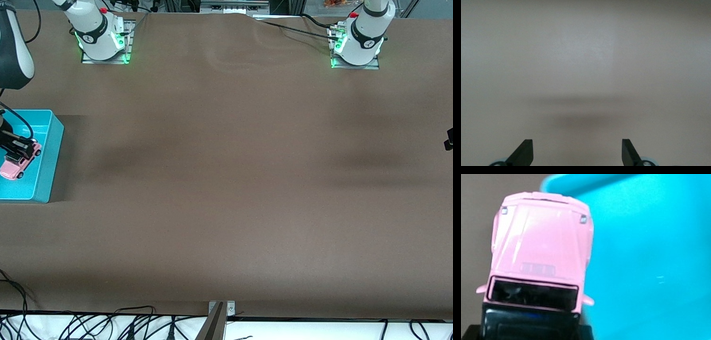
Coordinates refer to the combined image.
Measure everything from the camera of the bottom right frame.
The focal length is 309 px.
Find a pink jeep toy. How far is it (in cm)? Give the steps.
Location: (537, 248)
Edge pixels: (482, 305), (581, 307)
Span in pixels = √((581 - 482)² + (307 - 305)²) = 99 px
Actual span ≈ 4.6 cm
Distance from the camera = focal length × actual span / span in pixels = 309 × 4.6 / 99 = 14.4 cm
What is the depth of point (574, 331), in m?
0.14
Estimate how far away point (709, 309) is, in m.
0.38
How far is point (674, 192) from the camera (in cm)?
37.6
